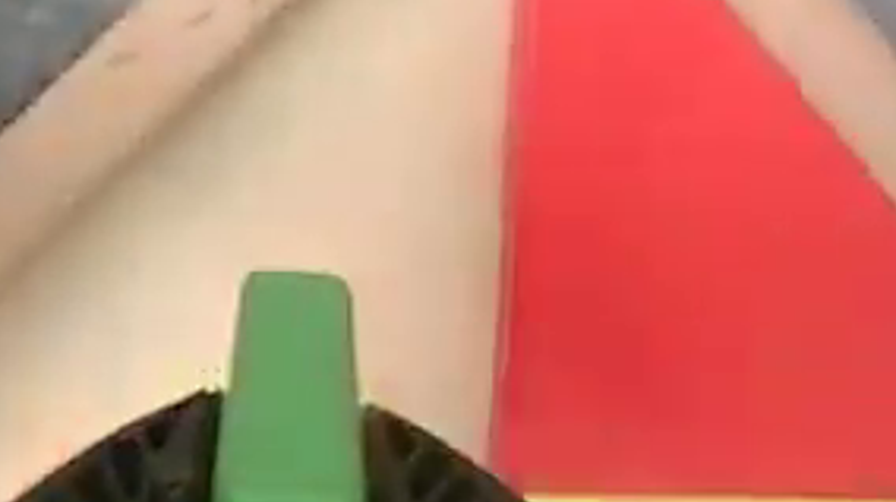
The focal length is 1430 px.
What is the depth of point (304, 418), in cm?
11.3
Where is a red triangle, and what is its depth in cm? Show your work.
Location: (730, 323)
Edge pixels: (494, 453), (848, 148)
Size in the image = sqrt((848 - 494)^2 + (453 - 148)^2) = 467 px
True size ≈ 4.7 cm
Distance from the camera = focal length * true size / size in the image = 1430 * 4.7 / 467 = 14.4 cm
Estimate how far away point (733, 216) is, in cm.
14.4
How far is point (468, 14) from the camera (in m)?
0.15
